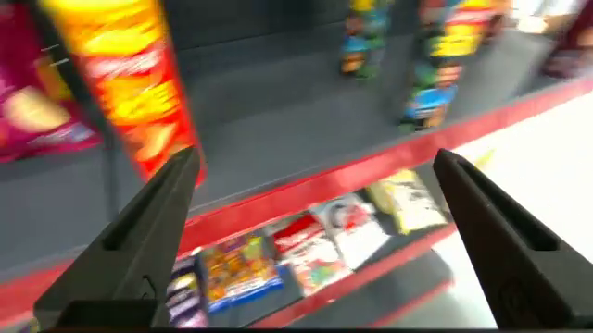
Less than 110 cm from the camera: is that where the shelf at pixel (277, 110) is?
Yep.
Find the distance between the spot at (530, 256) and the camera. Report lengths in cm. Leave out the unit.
7.5
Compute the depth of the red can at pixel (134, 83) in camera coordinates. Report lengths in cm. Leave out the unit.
23.4
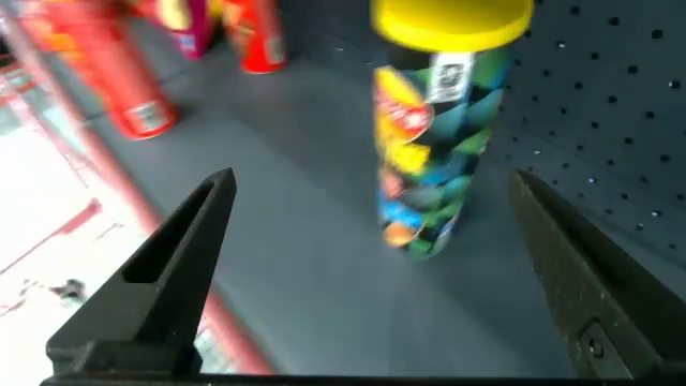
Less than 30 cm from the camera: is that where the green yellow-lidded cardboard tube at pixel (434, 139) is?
Yep.
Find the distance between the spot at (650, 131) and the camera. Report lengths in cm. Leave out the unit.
25.8
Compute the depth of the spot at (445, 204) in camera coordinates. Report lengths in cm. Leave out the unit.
24.9
